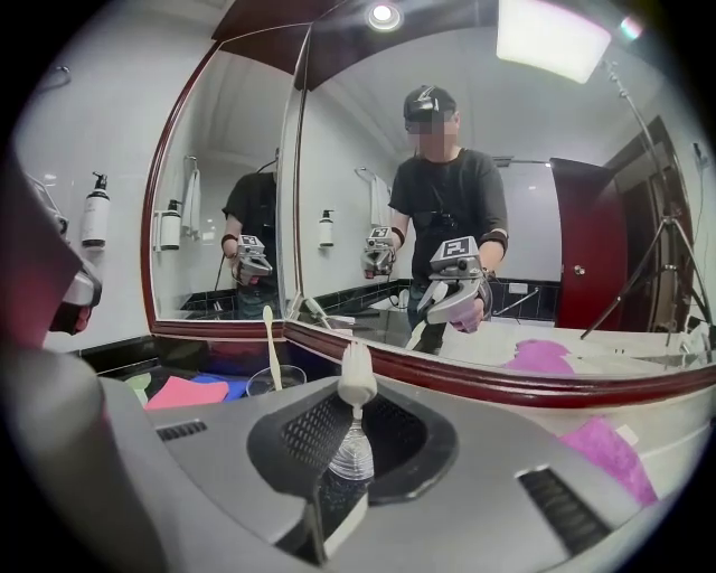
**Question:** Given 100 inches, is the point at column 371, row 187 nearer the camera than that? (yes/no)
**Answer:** yes

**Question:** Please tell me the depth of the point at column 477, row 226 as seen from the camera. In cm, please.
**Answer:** Estimated at 57.0 centimeters.

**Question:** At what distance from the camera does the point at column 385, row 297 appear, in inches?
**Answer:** Estimated at 55.6 inches.

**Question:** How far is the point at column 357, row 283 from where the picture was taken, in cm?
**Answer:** The camera is 103.1 centimeters from the point at column 357, row 283.

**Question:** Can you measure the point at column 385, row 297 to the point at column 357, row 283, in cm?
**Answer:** approx 45.6 centimeters

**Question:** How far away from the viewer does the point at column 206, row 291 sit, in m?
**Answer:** Approximately 1.104 meters.

